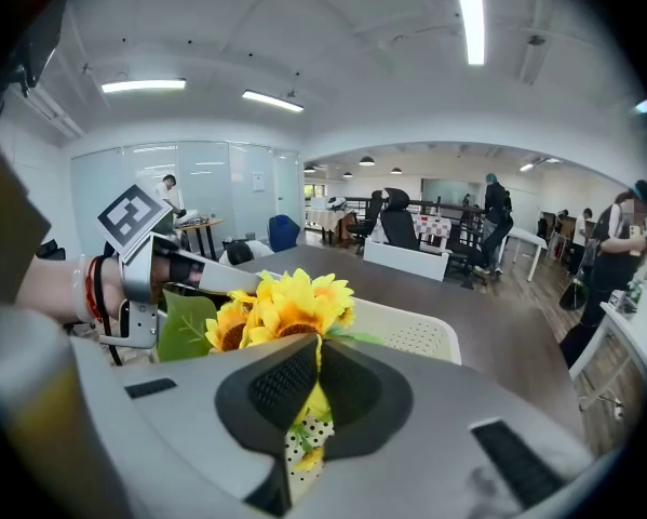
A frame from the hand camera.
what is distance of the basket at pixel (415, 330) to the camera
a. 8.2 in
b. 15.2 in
a
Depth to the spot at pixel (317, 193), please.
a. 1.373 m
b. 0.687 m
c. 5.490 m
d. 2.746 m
c
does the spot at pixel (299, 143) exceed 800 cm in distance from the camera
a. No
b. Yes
a
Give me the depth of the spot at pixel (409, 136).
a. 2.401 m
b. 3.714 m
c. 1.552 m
a
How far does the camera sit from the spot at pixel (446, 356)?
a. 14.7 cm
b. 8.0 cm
a
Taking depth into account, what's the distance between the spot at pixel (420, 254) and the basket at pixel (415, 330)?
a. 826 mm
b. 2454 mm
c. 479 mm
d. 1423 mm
c
